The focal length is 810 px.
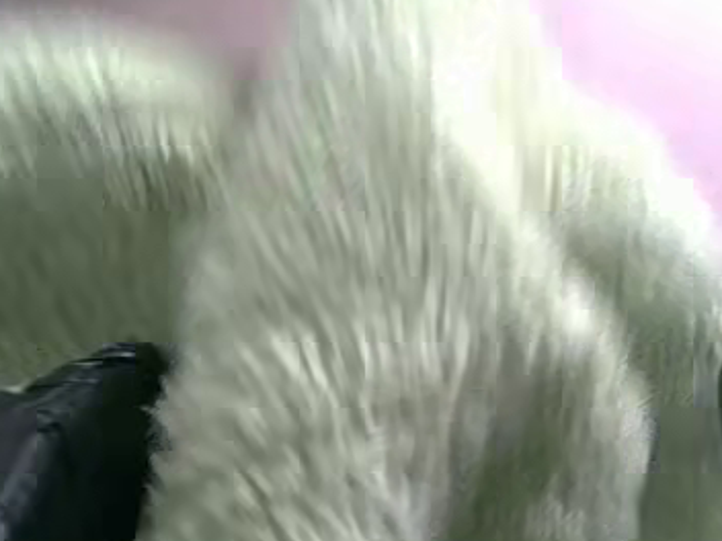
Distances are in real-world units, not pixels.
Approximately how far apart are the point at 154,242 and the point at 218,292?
18mm

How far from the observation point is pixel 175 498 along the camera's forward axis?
75 millimetres

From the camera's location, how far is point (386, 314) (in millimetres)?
74

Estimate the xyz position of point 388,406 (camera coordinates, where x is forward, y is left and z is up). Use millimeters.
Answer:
(72, -2, -12)

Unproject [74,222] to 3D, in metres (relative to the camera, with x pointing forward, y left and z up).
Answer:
(0.094, 0.033, 0.006)

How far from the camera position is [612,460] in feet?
0.291

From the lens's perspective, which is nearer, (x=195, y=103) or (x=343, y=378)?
(x=343, y=378)

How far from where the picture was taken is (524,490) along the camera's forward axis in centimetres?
8.6

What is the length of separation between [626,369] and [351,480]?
0.040 m

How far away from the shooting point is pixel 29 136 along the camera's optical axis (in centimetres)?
9.0

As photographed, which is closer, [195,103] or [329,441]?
[329,441]

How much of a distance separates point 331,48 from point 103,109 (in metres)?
0.028

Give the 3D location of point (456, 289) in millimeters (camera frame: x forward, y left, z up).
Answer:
(76, -9, -2)

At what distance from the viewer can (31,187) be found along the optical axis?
0.092m

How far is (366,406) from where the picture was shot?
72mm

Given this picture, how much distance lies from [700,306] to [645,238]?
1.2 cm

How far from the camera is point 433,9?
3.35 inches

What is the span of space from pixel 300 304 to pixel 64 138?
0.120ft

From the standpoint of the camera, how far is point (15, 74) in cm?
9.0

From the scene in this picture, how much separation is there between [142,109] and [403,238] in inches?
1.45
